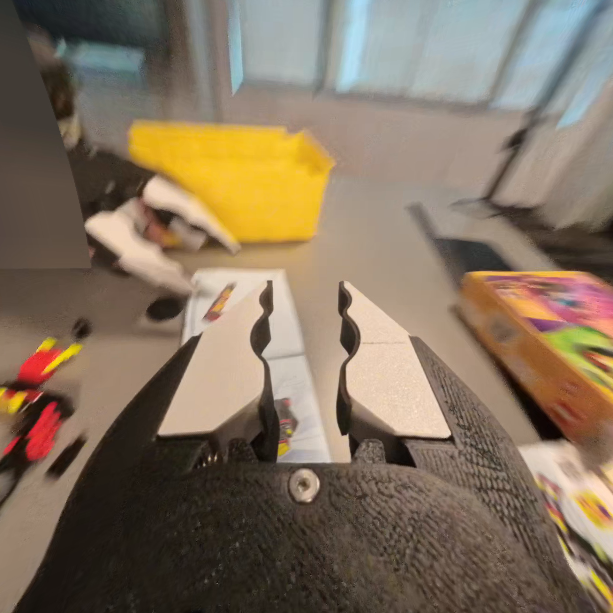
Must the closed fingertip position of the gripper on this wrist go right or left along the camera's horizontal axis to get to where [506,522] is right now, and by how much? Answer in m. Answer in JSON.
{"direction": "right", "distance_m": 0.038}

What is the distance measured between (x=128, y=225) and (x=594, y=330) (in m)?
0.40

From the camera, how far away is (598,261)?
2.03 m

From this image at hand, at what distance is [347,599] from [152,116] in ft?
9.95

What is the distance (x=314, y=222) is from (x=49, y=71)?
272 millimetres

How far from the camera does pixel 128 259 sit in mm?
206

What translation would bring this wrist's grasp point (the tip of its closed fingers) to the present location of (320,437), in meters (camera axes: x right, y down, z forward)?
(0.010, 0.105, 0.027)

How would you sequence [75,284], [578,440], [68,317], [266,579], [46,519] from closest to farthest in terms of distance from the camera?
[266,579] → [46,519] → [578,440] → [68,317] → [75,284]

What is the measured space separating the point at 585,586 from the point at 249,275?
0.34 m

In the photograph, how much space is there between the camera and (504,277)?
26.8cm

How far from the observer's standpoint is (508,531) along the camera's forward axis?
0.153 ft

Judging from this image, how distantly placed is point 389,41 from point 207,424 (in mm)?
2982

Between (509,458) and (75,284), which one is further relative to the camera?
(75,284)

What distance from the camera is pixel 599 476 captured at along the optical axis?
0.557 feet

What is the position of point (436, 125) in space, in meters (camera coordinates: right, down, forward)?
(1.166, -1.620, 2.304)

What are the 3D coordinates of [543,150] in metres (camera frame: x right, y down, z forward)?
(2.204, -1.455, 2.394)

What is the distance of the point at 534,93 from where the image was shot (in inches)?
86.59

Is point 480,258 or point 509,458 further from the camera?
point 480,258

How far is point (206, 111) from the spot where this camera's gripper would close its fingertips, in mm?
2748

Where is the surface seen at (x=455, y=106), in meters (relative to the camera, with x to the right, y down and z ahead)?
(1.282, -1.728, 2.219)

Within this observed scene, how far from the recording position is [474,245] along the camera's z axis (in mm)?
418

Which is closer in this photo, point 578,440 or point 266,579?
point 266,579

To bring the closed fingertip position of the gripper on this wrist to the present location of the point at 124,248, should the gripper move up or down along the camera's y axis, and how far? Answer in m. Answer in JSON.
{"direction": "up", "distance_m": 0.034}

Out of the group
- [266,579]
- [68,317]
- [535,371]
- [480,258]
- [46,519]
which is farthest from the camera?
[480,258]

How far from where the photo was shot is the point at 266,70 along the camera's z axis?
2184 millimetres

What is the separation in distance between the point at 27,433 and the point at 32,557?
6.3 cm

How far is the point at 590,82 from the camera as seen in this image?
2120mm
